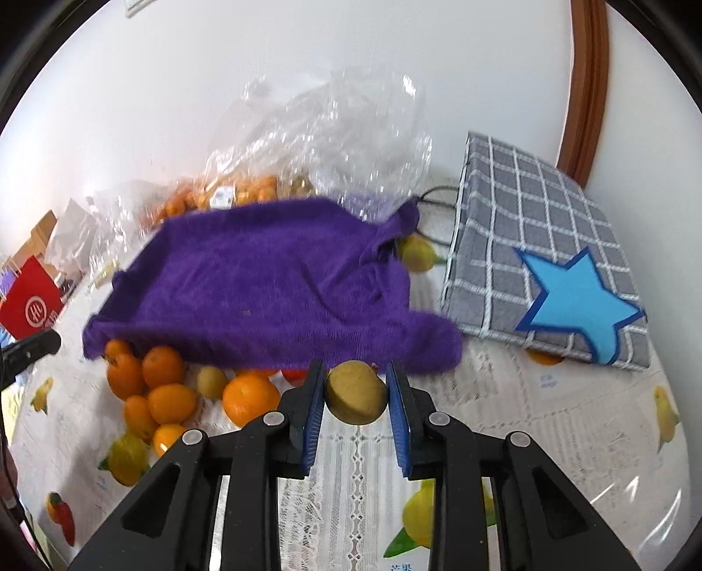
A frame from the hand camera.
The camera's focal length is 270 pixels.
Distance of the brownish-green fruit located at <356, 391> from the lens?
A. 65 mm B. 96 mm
B
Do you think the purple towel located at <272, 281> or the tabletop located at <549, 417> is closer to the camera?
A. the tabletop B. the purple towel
A
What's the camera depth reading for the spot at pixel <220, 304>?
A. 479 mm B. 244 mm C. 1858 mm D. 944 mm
B
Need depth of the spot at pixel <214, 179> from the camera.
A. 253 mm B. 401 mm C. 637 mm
B
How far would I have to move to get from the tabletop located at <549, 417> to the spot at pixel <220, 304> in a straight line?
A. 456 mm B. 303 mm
B
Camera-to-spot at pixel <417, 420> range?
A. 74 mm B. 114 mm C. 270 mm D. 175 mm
A
